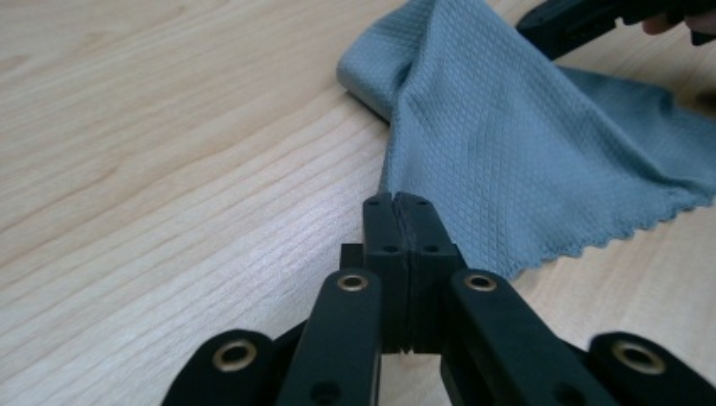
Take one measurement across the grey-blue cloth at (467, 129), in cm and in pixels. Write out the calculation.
Physical size ≈ 15.9 cm
Opposite edges: (337, 66), (656, 221)
Size in pixels = sqrt((656 - 337)^2 + (221 - 66)^2) = 355 px
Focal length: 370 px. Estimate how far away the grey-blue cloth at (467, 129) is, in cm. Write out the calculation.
Distance from the camera = focal length * physical size / size in pixels = 370 * 15.9 / 355 = 16.6 cm
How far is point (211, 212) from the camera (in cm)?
13.9
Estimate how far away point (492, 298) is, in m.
0.066
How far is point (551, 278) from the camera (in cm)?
13.5
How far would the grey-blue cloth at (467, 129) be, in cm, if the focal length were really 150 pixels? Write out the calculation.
Distance from the camera = focal length * physical size / size in pixels = 150 * 15.9 / 355 = 6.7 cm
